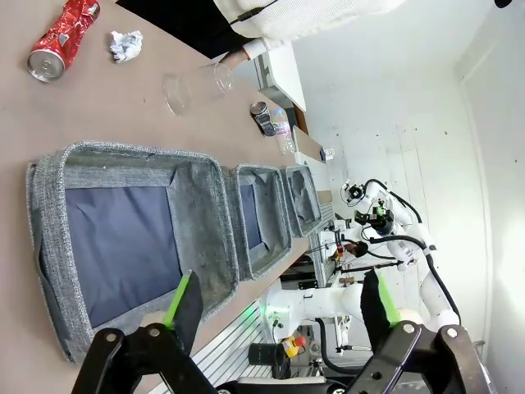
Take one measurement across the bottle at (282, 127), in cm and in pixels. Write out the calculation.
Physical span ≈ 17.5 cm
Edges: (276, 109), (290, 153)
Span in pixels = sqrt((290 - 276)^2 + (153 - 109)^2) = 46 px
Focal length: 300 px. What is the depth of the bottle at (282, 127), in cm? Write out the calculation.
Distance from the camera = focal length * physical span / span in pixels = 300 * 17.5 / 46 = 114.1 cm
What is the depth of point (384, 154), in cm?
356.6
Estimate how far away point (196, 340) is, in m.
0.46
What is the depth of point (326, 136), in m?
3.87
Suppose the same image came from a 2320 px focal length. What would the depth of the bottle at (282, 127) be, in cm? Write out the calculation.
Distance from the camera = focal length * physical span / span in pixels = 2320 * 17.5 / 46 = 882.6 cm
